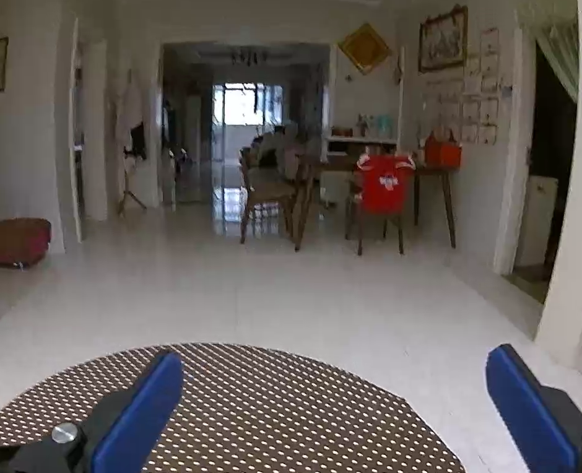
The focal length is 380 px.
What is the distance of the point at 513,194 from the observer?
2.405 metres

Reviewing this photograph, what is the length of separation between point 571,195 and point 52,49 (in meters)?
3.590

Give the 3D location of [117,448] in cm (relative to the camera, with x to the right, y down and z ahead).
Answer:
(-4.1, 4.8, 7.1)

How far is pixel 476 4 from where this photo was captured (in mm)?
2484

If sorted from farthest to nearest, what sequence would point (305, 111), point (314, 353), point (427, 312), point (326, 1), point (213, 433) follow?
point (305, 111), point (326, 1), point (427, 312), point (314, 353), point (213, 433)

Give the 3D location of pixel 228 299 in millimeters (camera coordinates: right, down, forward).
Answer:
(-376, 373, 2225)

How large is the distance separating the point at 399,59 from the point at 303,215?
2.462m

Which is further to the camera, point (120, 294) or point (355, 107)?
point (355, 107)

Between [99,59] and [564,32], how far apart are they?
407.4 centimetres

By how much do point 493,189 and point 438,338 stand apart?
55.47 inches

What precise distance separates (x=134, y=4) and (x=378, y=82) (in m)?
3.064

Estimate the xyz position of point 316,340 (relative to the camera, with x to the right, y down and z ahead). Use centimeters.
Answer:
(11.8, 50.7, 181.9)

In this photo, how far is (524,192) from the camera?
2412 mm

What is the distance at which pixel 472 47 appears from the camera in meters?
2.650

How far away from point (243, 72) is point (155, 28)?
1.416m

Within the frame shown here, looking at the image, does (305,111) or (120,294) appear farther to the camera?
(305,111)

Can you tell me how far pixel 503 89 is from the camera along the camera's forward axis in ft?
7.690

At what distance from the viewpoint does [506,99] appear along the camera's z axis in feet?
7.606

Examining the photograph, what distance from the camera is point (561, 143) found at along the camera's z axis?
225.0 cm

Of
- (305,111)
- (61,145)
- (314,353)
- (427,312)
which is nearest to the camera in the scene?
(314,353)

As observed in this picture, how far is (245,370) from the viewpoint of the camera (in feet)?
1.662

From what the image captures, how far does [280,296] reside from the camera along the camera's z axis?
90.08 inches

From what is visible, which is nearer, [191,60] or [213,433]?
[213,433]
